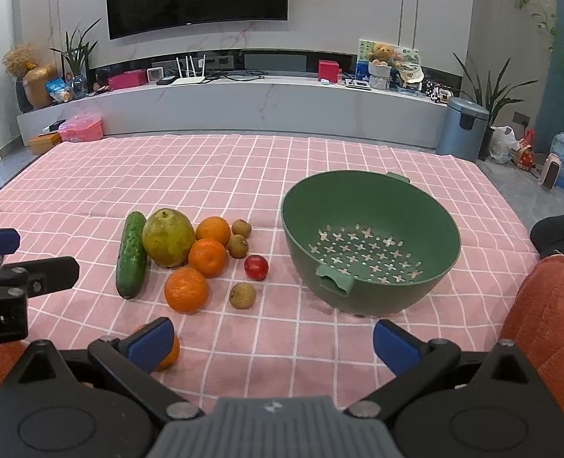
the point at (220, 172) camera depth: 55.4 cm
the big green-yellow pear-shaped fruit at (169, 238) distance from viewpoint: 32.3 cm
the cucumber at (132, 254) camera range: 32.8 cm
nearest to cam (the small red fruit at (255, 266)|the green colander bowl at (362, 300)): the green colander bowl
deeper object, the point at (349, 223) vs the point at (505, 124): the point at (505, 124)
